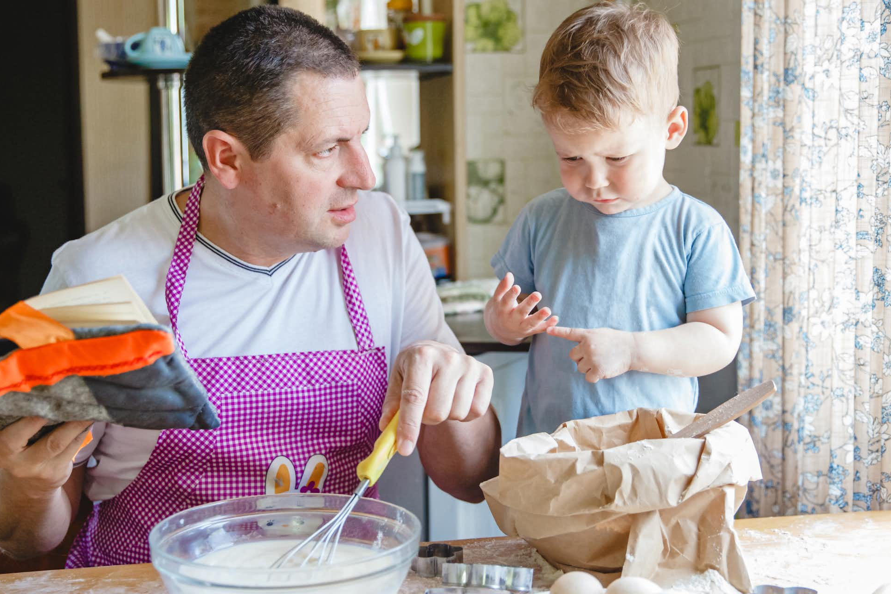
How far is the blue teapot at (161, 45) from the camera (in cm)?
272.5
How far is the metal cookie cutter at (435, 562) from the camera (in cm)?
102.4
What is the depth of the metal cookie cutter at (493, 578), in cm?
96.9
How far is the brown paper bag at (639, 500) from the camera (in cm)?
95.3
